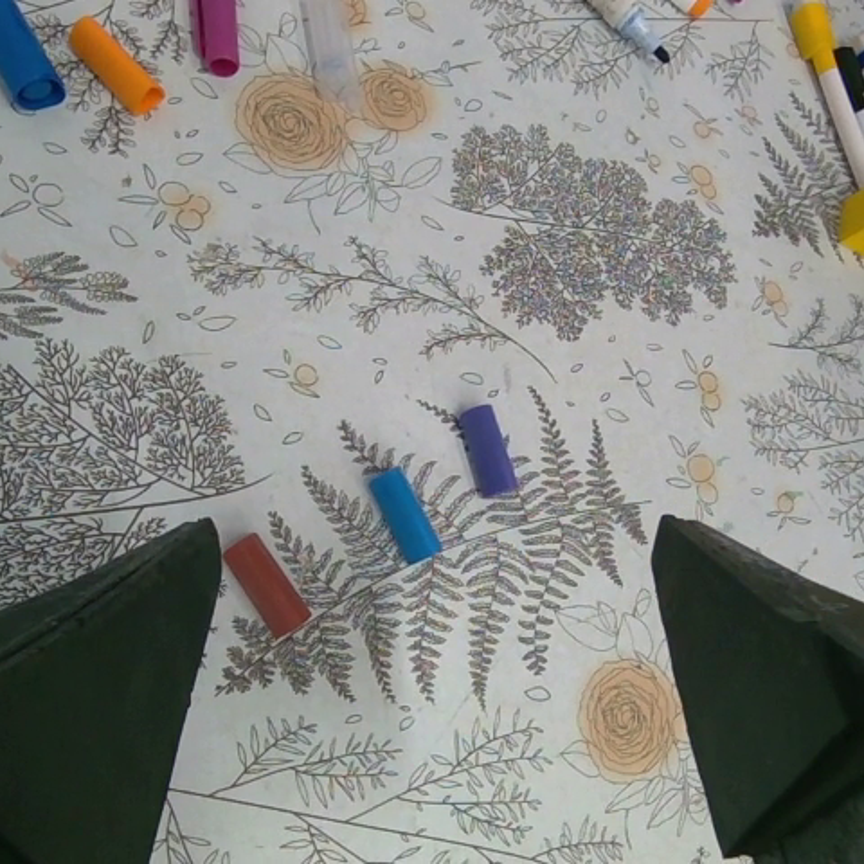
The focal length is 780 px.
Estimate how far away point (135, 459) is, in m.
0.227
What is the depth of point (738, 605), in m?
0.105
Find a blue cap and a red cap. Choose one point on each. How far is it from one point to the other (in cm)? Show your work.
Blue cap: pixel (396, 503), depth ~ 24.5 cm
Red cap: pixel (249, 558), depth ~ 22.8 cm
Gap in the image plane ~ 4.5 cm
Depth gap = 24.5 - 22.8 = 1.7 cm
Total distance = sqrt(gap in the image plane**2 + depth gap**2) = sqrt(4.5**2 + 1.7**2) = 4.8 cm
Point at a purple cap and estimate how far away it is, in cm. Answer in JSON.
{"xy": [216, 45], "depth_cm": 25.7}
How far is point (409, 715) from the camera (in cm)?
23.9
